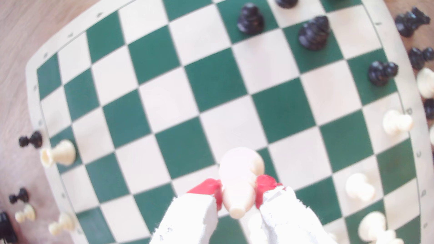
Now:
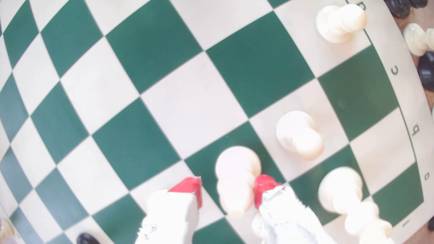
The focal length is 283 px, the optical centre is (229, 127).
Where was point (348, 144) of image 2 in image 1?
[382, 198]
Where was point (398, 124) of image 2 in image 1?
[413, 188]
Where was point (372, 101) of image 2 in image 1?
[401, 172]
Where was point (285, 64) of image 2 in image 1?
[359, 143]
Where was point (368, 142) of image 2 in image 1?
[394, 197]
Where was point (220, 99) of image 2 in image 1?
[318, 158]
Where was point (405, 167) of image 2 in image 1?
[412, 216]
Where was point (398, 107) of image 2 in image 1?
[416, 177]
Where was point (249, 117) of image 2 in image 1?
[332, 173]
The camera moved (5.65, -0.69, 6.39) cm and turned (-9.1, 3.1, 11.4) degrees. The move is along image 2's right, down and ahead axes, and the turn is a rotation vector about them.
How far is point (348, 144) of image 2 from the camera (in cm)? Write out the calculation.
Match in image 1: (382, 198)
Lens distortion: too large to triangulate
Estimated depth ≈ 13.0 cm
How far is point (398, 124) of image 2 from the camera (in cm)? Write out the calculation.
Match in image 1: (413, 188)
Lens distortion: too large to triangulate
Estimated depth ≈ 12.7 cm
